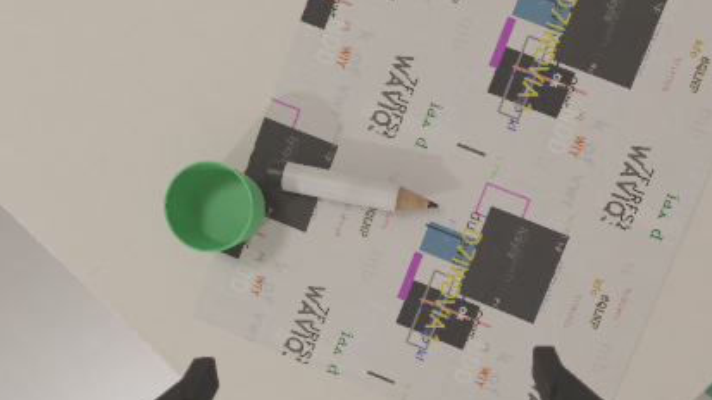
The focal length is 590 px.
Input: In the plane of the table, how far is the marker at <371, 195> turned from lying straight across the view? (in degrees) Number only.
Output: 11
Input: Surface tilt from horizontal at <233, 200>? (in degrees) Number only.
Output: 0
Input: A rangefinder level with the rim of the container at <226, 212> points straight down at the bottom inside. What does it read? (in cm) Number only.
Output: 3
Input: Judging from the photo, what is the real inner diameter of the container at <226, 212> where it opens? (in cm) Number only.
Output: 5
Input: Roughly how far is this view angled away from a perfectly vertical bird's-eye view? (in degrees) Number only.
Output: 10
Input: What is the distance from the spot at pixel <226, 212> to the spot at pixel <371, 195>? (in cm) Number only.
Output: 10
